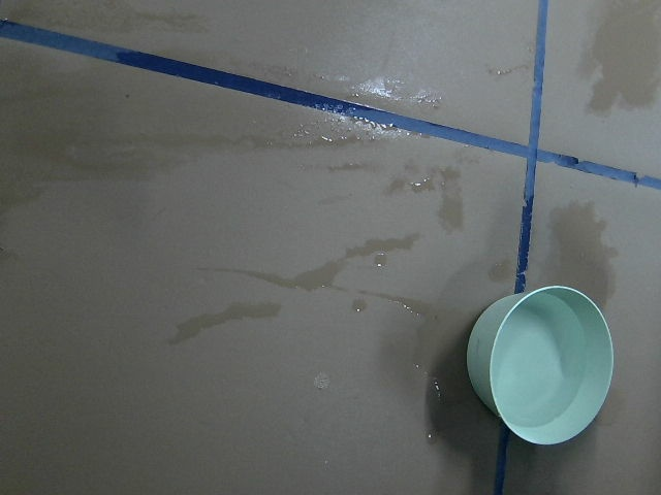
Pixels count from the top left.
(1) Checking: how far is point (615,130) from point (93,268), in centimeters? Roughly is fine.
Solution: Around 45 centimeters, point to point.
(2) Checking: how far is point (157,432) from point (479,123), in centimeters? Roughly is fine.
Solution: Around 33 centimeters, point to point.
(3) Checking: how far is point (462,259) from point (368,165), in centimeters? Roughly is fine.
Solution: Around 11 centimeters, point to point.
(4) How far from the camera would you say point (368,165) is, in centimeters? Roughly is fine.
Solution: About 36 centimeters from the camera.
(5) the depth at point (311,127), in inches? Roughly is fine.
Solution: Around 13 inches.
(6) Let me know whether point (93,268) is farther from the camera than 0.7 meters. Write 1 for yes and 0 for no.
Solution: 0
